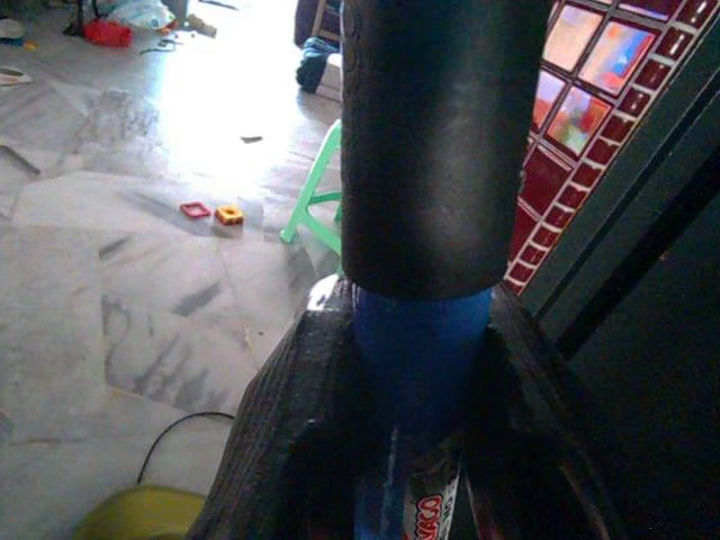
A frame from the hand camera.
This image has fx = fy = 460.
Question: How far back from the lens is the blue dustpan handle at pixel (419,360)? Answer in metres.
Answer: 0.066 m

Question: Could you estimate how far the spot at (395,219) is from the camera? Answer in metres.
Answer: 0.059 m

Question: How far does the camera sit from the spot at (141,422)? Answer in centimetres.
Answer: 87.8 cm

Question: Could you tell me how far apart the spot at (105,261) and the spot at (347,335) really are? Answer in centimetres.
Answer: 127.8 cm

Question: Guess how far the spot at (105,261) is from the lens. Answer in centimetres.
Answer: 117.2 cm

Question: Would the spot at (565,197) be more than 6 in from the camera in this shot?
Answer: yes

